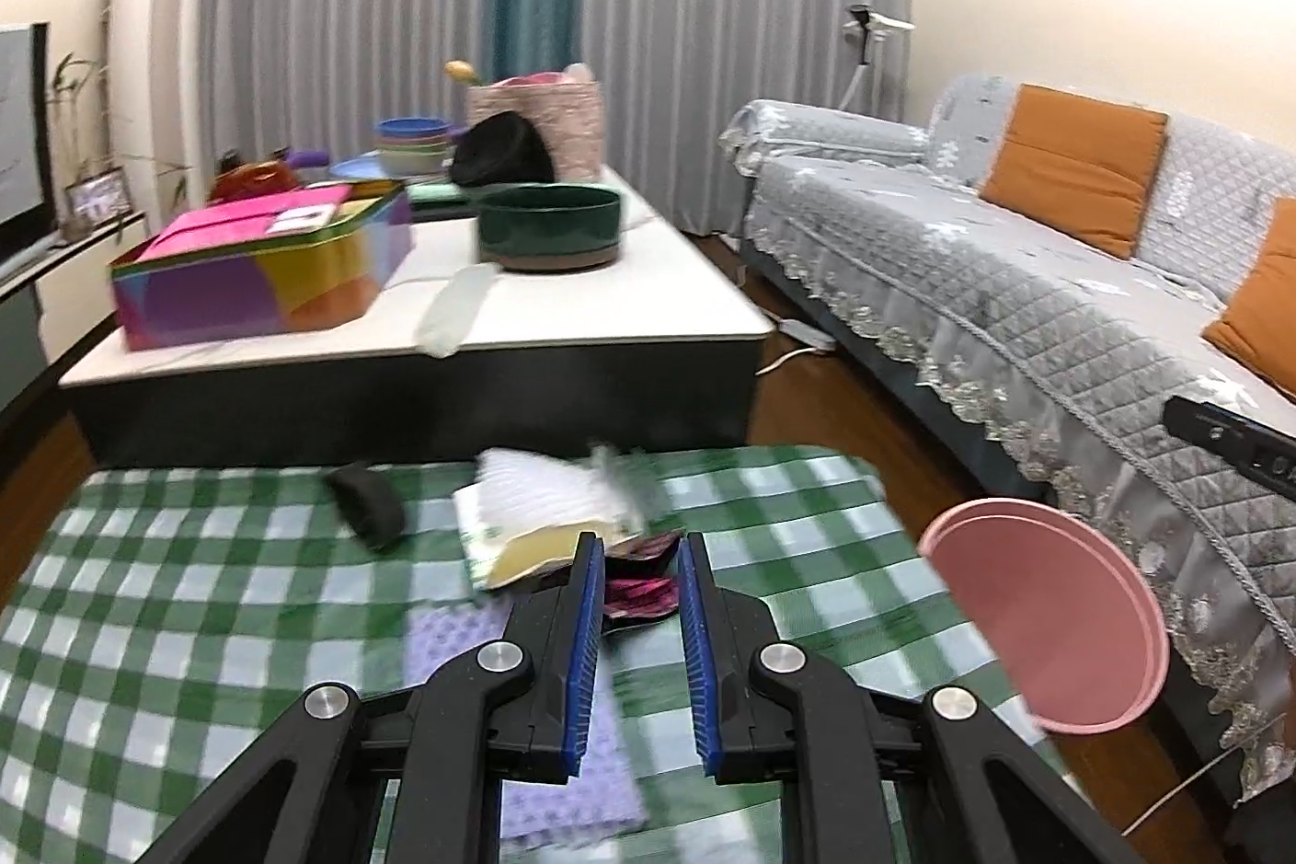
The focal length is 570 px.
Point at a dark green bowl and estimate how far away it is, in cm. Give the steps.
Pixel: (567, 224)
Edge pixels: (476, 227), (620, 227)
Apparent size = 620 − 476 = 144 px
Real size ≈ 13.0 cm
Distance = focal length × real size ÷ apparent size = 570 × 13.0 ÷ 144 = 51.5 cm
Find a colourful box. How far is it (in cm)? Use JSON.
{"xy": [307, 258], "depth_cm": 33.7}
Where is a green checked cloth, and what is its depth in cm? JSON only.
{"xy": [179, 603], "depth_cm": 25.6}
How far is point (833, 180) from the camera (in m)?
1.256
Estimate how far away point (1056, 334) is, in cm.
63.5
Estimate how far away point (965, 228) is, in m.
0.870
